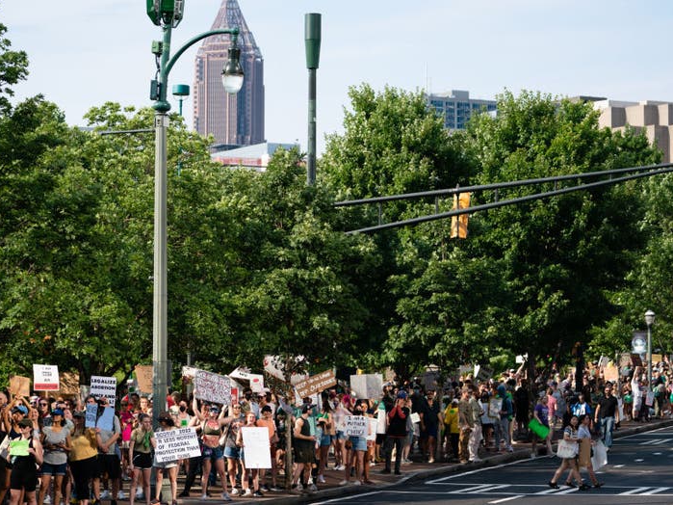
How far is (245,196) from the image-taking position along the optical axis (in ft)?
106

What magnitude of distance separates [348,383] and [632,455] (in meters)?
12.0

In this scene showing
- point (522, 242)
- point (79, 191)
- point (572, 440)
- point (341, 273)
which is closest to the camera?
point (79, 191)

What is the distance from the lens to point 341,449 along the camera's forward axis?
3034 centimetres

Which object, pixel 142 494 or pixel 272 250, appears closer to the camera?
pixel 142 494

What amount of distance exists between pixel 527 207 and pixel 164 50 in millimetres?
28301

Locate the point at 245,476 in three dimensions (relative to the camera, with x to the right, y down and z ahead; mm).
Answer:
(-1700, 4206, 25275)

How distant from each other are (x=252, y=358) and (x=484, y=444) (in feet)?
27.5

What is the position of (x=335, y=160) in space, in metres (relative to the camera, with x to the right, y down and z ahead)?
(-0.04, -3.50, 51.30)

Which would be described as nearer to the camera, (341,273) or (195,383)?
(195,383)

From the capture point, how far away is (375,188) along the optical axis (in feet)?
162

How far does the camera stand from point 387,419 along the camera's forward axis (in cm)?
2984

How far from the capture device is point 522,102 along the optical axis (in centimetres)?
5128

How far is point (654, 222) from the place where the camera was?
60098 millimetres

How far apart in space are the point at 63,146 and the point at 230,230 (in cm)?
433

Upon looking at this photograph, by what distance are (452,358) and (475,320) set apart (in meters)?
1.19

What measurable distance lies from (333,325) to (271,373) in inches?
79.7

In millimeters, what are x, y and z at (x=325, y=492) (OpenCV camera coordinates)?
(-204, 4617, 25895)

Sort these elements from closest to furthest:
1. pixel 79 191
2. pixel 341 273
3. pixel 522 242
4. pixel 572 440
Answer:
pixel 79 191 → pixel 572 440 → pixel 341 273 → pixel 522 242

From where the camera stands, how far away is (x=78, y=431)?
21115mm

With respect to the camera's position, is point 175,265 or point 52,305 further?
point 175,265

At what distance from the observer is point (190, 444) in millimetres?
22363

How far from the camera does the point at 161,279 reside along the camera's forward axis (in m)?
20.6
